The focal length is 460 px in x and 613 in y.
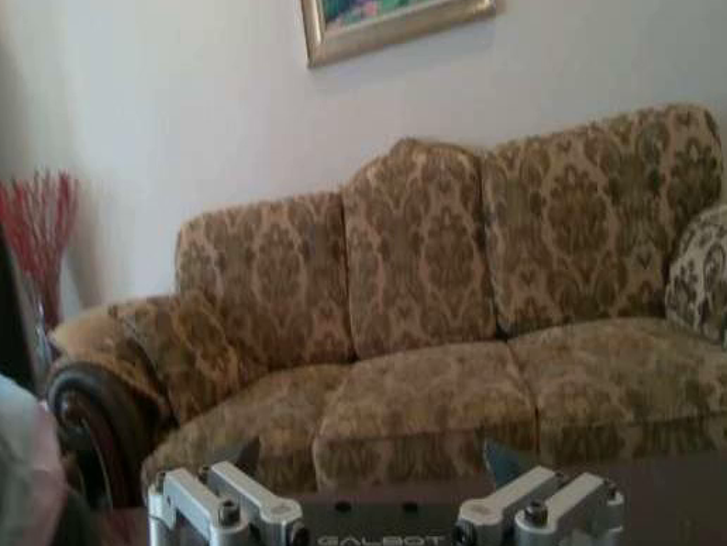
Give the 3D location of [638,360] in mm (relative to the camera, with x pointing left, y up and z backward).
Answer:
(-692, -166, -1173)

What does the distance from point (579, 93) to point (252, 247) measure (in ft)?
4.562

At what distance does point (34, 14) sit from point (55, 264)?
95.2 cm

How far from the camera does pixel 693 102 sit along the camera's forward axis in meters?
1.813

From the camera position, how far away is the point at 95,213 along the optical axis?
2286mm

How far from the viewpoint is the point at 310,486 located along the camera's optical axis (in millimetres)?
1189

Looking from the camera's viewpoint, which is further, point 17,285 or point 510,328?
point 17,285

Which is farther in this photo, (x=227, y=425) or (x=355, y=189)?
(x=355, y=189)

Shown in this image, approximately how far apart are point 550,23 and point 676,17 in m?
0.451

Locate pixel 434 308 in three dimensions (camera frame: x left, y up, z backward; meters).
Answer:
(-0.258, -0.098, -1.690)

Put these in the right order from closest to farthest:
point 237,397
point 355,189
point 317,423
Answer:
1. point 317,423
2. point 237,397
3. point 355,189

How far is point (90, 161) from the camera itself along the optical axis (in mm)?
2269

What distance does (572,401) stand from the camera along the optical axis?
1.092 meters

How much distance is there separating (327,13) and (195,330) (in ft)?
3.859

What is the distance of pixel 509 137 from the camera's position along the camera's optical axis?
6.362 ft

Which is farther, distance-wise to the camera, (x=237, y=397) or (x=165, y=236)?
(x=165, y=236)

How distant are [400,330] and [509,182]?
1.824 ft

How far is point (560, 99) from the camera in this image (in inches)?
74.90

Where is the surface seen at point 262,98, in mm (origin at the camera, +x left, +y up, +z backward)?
(464, 599, -2104)

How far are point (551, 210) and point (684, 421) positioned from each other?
728 mm

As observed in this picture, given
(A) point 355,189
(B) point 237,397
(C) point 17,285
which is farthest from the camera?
(C) point 17,285

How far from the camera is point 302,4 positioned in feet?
6.635

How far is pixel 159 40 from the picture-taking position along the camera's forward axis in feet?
7.099
